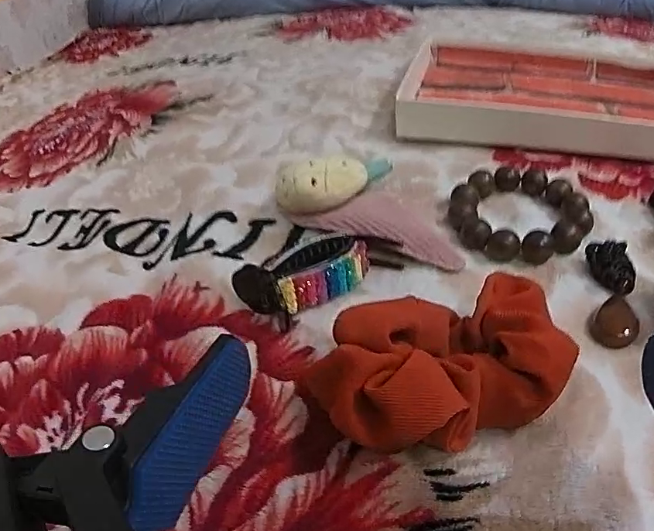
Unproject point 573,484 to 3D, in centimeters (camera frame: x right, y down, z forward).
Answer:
(8.2, 8.2, 14.1)

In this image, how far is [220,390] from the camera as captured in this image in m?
0.106

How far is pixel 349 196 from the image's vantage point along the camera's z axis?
28.8 cm

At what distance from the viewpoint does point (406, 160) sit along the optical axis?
0.361 m

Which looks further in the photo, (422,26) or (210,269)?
(422,26)

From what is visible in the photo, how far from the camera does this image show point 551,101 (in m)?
0.427

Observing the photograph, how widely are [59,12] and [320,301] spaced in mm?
1089

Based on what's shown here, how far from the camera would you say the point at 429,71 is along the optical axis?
51.6 cm

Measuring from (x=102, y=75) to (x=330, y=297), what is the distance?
0.700m

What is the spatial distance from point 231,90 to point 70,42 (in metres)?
0.716

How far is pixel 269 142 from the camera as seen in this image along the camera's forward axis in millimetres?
407

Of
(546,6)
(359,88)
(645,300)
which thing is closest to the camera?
(645,300)

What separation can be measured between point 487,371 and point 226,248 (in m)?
0.184

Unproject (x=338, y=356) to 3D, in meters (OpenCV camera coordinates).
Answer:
(0.003, 0.033, 0.171)

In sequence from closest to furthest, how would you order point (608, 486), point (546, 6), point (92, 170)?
point (608, 486) → point (92, 170) → point (546, 6)

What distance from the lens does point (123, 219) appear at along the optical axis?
33.7 centimetres

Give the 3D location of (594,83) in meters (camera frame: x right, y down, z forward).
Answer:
(0.306, -0.212, 0.466)

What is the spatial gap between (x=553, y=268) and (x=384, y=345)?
131mm

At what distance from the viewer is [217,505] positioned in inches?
6.20

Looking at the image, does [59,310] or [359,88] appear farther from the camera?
[359,88]

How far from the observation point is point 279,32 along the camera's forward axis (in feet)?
2.517

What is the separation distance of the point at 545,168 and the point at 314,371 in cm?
25.5

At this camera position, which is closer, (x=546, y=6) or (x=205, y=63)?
(x=205, y=63)
